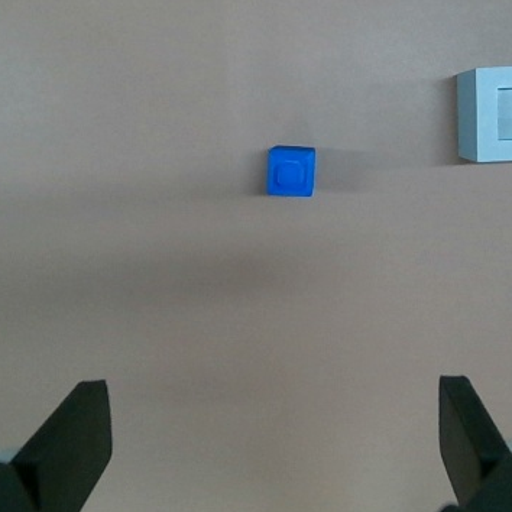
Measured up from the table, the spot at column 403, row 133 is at 0.0 cm.
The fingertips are 47.3 cm off the table.
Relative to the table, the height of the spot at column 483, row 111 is 7.8 cm.
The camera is 62.0 cm above the table.
